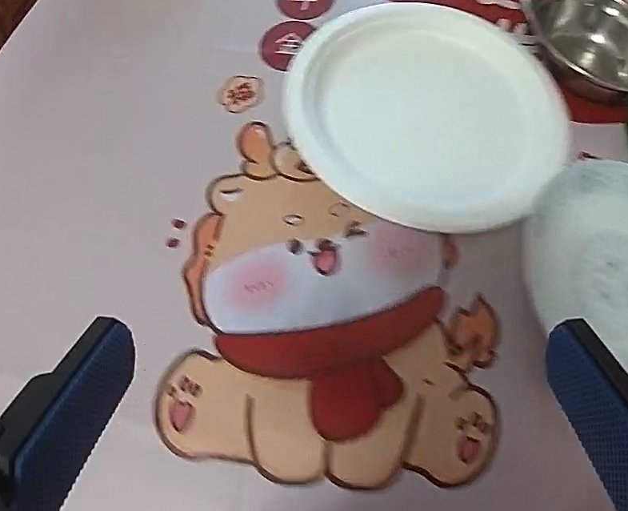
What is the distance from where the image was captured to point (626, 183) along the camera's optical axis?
1.057 ft

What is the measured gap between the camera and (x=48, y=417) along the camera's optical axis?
3.00 inches

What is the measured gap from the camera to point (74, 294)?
313 mm

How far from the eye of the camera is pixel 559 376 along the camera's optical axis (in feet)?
0.338

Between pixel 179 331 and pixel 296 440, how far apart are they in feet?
0.325

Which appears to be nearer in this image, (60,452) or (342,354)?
(60,452)

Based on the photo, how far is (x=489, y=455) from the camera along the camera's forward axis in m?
0.274

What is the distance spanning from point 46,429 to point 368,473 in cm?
23.4

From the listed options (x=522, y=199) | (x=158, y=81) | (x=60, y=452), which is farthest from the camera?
(x=158, y=81)

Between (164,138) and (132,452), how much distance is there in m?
0.230

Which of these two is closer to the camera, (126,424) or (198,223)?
(126,424)

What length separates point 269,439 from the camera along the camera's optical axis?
0.918 ft

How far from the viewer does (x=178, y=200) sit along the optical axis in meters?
0.341

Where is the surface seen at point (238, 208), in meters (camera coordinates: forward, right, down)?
(0.339, -0.052, -0.032)

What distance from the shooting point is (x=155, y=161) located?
35.4 cm

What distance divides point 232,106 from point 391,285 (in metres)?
0.188

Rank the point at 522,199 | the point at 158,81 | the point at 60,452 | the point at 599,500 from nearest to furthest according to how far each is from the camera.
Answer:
the point at 60,452, the point at 599,500, the point at 522,199, the point at 158,81

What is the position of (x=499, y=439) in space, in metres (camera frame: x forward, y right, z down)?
(0.277, 0.113, 0.118)

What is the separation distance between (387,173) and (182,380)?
200mm

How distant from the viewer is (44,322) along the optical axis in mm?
305

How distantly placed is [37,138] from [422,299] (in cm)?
33.4

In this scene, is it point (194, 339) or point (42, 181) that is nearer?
point (194, 339)

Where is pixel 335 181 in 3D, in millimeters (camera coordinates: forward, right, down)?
(331, 15, -50)
